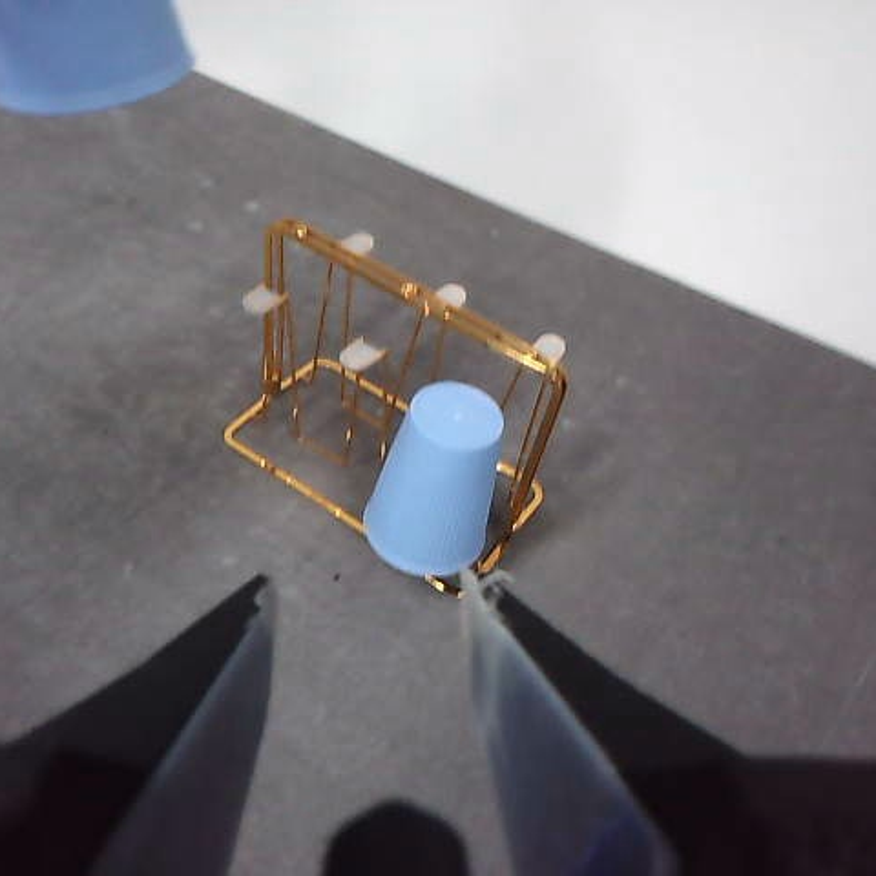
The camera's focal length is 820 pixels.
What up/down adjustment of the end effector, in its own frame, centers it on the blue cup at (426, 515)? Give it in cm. 14.9 down
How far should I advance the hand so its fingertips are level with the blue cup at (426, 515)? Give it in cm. 32.3
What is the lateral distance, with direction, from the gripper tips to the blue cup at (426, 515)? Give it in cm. 2.5 right
